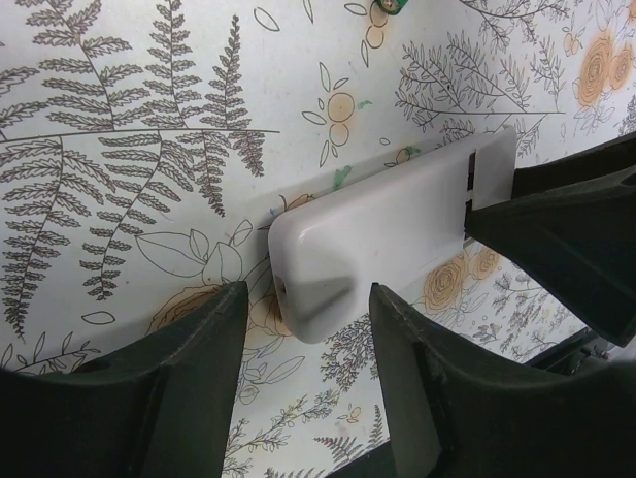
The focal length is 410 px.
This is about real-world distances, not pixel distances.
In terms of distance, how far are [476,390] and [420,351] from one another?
3.1 centimetres

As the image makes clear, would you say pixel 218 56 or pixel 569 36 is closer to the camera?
pixel 218 56

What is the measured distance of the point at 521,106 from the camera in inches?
8.85

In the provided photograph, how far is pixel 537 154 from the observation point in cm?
25.2

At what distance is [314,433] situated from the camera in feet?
0.674

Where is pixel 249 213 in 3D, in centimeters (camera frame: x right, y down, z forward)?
(-2.4, -0.9, 14.3)

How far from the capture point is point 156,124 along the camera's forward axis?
0.115 m

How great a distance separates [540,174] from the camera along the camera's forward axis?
0.200 meters

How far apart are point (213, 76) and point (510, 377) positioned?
0.110 meters

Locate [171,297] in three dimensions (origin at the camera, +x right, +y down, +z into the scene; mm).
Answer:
(-49, 20, 135)

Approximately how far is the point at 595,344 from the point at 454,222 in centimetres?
38.9

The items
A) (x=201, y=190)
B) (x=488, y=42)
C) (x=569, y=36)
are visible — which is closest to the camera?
(x=201, y=190)

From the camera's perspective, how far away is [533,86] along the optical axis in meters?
0.226

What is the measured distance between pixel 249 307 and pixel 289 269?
0.091 feet

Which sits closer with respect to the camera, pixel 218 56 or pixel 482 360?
pixel 482 360

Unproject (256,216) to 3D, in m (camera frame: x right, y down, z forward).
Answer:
(-0.022, -0.008, 0.145)

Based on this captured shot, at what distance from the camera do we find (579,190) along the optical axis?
0.494ft

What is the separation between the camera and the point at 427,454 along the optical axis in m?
0.076

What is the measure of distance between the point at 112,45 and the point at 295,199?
7.5 centimetres

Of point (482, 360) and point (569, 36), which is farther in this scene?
point (569, 36)

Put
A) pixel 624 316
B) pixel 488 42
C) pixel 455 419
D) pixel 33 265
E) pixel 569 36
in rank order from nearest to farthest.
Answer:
1. pixel 455 419
2. pixel 33 265
3. pixel 624 316
4. pixel 488 42
5. pixel 569 36

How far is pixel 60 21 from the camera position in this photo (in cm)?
9.5
